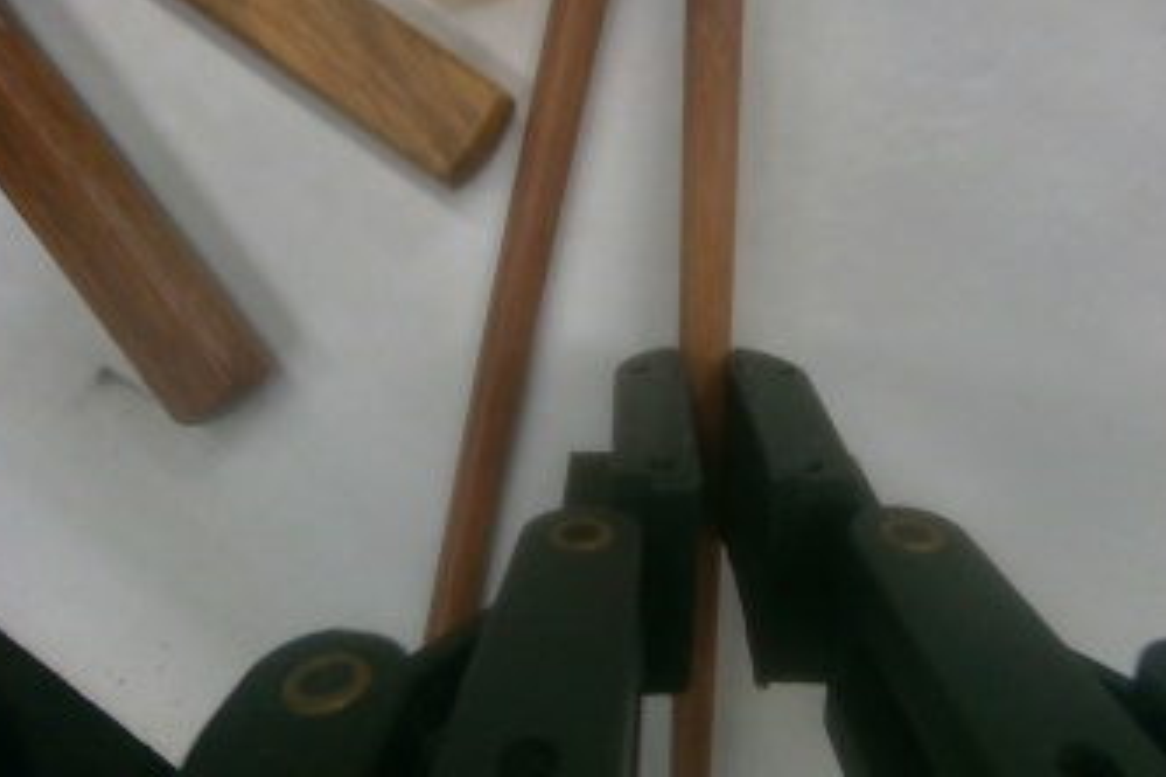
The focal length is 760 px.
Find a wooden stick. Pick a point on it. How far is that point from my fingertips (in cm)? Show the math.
Where the fingertips would meet: at (696, 401), depth ≈ 11.2 cm
Wooden stick: at (187, 337), depth ≈ 10.6 cm
Forward = object depth - fingertip depth = 10.6 - 11.2 = -0.6 cm
Right of the fingertips ≈ -7.2 cm
Down from the fingertips ≈ -0.9 cm
Distance = sqrt(forward^2 + right^2 + down^2) = sqrt((-0.6)^2 + (-7.2)^2 + (-0.9)^2) = 7.3 cm
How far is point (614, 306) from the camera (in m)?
0.12
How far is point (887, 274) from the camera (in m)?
0.12
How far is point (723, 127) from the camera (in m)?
0.08
